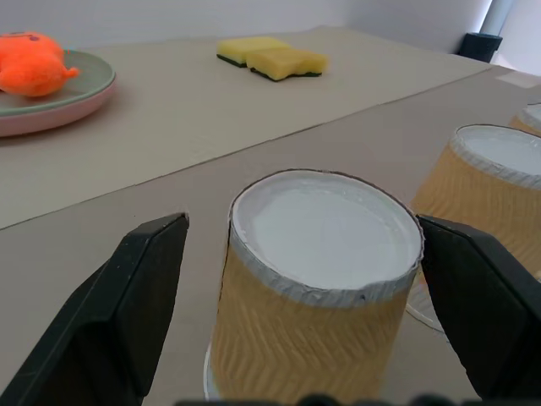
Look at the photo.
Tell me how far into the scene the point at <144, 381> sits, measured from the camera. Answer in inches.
approximately 2.8in
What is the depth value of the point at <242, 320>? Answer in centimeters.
approximately 8.8cm
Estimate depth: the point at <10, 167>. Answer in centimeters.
approximately 24.4cm
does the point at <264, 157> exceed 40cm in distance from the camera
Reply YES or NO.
NO
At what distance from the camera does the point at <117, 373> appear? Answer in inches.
approximately 2.5in
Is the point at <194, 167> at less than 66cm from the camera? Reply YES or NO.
YES
